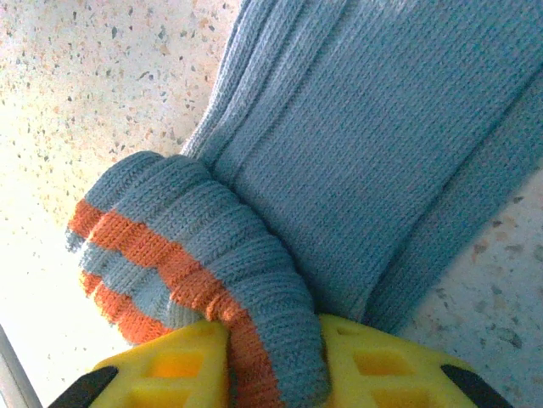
Moving forward 4 cm along where it's aimed, does the hand stay short of the sock near (353, 119)?
Nope.
Relative to the gripper, how far over to the left or right is the sock near (353, 119)? Use a full sentence.
To line the gripper up with the sock near (353, 119), it needs to move 1.9 cm right.
